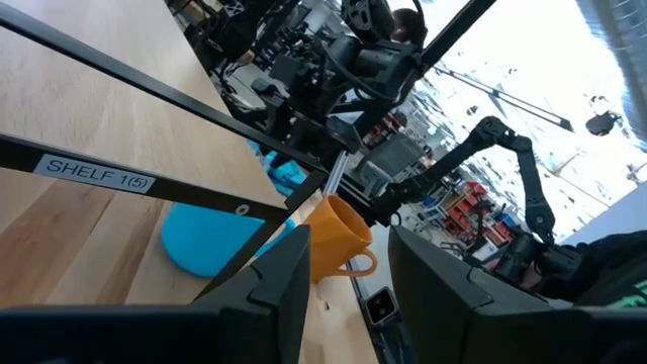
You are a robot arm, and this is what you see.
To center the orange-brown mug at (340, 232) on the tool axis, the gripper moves 0.008 meters to the right and 0.145 meters down.
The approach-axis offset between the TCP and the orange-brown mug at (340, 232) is 0.279 meters.
